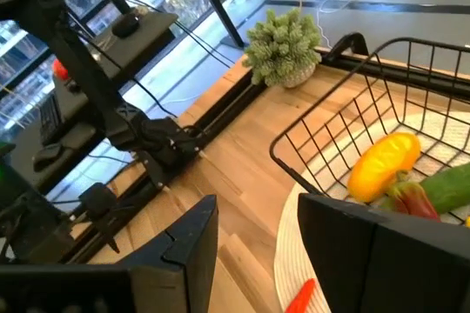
Operator: Suppose the yellow-orange fruit at (382, 163) leans over sideways onto the green cucumber. Which side of the yellow-orange fruit at (382, 163) should be propped, right or left, camera's view?
Robot: right
Operator: Viewing this image upside down (turned, not mirrored), which side of the green cucumber is the yellow-orange fruit at (382, 163) on, right or left?
Robot: right
